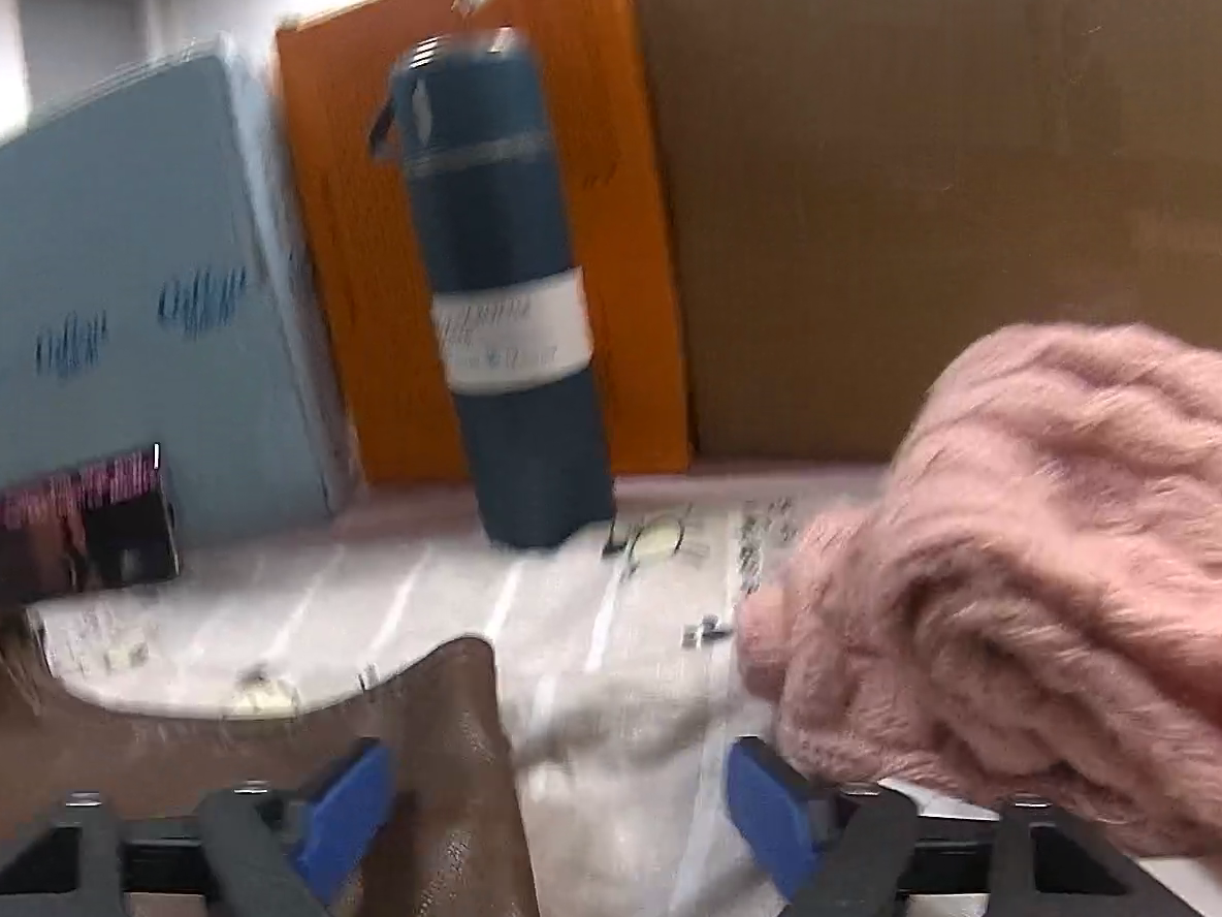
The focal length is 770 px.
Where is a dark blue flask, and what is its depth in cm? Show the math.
Pixel: (507, 315)
Edges: (431, 306), (579, 274)
Size in pixels = √((579 − 431)² + (306 − 274)²) = 151 px
Actual size ≈ 6.4 cm
Depth = focal length × actual size / size in pixels = 770 × 6.4 / 151 = 32.6 cm
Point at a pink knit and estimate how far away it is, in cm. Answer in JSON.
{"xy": [1095, 583], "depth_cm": 12.0}
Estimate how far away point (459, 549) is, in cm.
35.9
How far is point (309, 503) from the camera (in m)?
0.410
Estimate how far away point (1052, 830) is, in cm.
7.5
